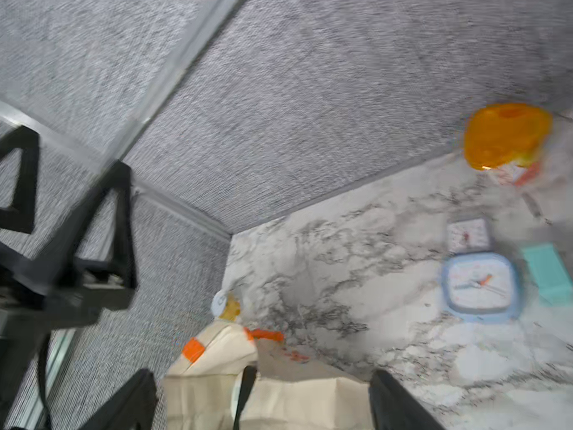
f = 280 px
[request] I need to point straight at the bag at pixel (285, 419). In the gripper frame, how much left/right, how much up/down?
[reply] 1.1 in right / 11.7 in down
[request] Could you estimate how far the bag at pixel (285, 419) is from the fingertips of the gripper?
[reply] About 13.5 in
